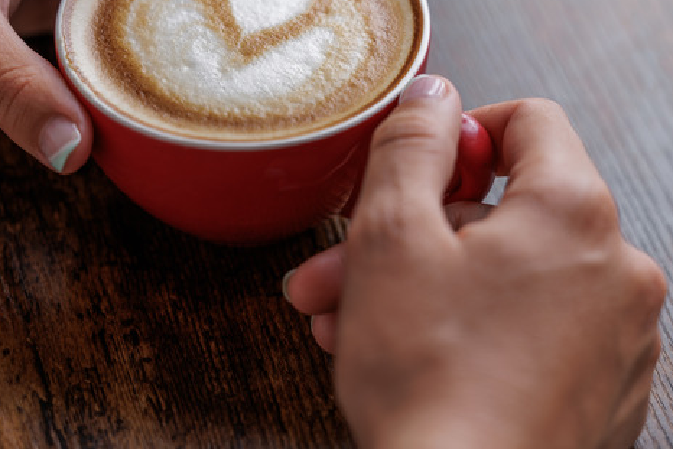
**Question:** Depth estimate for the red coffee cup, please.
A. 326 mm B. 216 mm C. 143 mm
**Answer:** A

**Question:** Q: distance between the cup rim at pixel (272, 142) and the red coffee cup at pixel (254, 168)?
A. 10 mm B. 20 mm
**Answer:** A

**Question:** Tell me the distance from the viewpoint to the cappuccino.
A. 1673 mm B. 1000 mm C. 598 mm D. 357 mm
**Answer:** D

